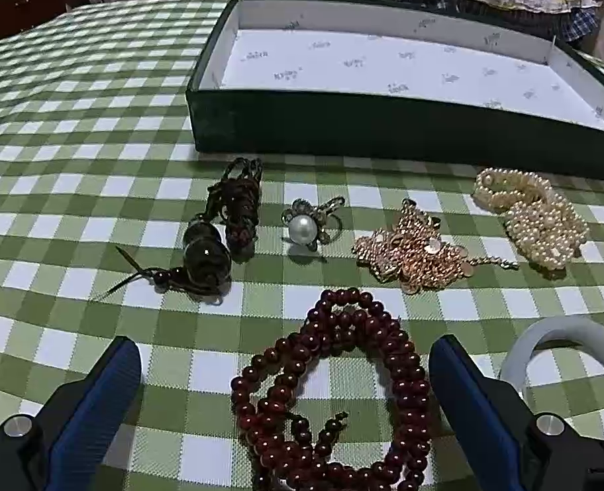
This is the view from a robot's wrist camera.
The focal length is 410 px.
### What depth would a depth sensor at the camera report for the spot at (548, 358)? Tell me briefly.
It's about 13.0 centimeters away.

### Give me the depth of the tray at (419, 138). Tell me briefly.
Roughly 19.4 centimeters from the viewpoint.

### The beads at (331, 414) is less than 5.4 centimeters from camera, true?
no

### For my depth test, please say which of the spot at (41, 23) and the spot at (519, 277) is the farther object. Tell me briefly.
The spot at (41, 23).

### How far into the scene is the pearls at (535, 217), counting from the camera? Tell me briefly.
About 16.6 centimeters.

